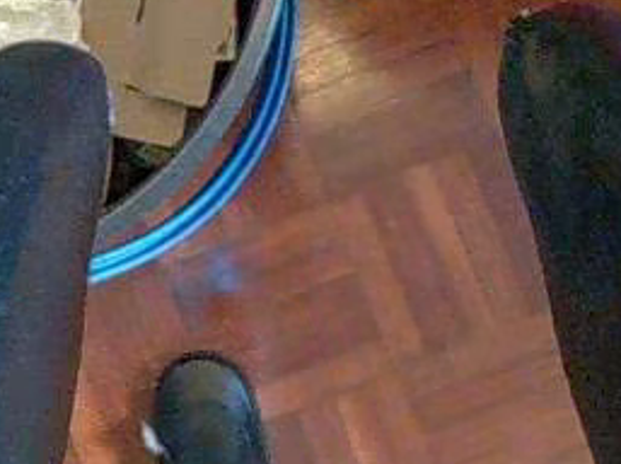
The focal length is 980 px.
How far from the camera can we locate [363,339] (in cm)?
67.1

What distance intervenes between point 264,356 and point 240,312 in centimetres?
3.4

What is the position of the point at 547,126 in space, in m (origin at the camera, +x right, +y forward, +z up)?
(0.021, 0.088, 0.010)

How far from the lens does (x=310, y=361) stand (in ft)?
2.213

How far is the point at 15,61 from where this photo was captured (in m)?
0.084

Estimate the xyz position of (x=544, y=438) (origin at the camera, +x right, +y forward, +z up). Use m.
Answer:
(0.157, 0.672, -0.138)

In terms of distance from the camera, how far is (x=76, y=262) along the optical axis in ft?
0.265

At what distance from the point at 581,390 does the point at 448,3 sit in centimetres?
60.4

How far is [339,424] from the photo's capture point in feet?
2.218

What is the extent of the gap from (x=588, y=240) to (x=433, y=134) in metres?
0.593

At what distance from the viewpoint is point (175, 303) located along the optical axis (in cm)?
67.7

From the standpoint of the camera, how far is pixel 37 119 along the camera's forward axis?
0.076 meters

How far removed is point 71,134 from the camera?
80 millimetres

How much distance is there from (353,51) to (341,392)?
232 millimetres

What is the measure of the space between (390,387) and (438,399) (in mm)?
34

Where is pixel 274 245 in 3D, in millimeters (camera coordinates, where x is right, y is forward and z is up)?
(-25, 670, -8)

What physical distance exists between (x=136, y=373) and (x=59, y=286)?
2.036 ft

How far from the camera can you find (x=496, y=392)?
671mm
